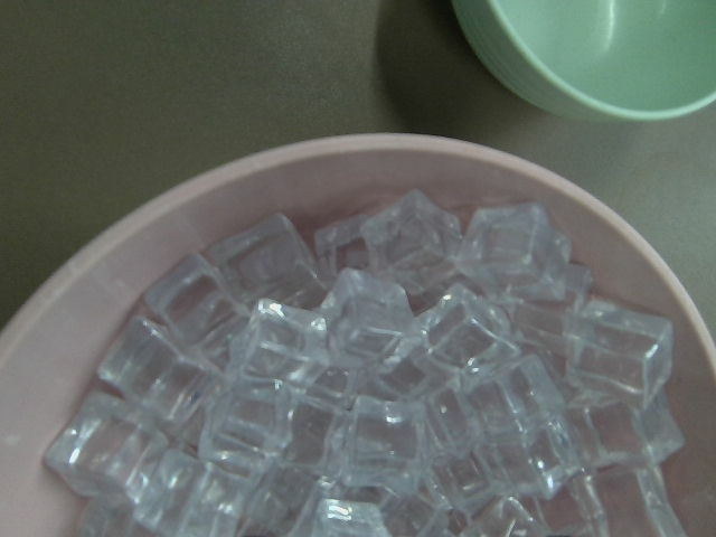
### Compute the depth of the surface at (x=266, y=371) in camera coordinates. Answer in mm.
152

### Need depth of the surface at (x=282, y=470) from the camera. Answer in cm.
15.9

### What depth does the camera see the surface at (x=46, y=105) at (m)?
0.185

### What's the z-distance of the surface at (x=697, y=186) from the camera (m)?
0.259

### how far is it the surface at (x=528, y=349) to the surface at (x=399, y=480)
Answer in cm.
5.8

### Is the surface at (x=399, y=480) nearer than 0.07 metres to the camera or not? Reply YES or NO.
NO

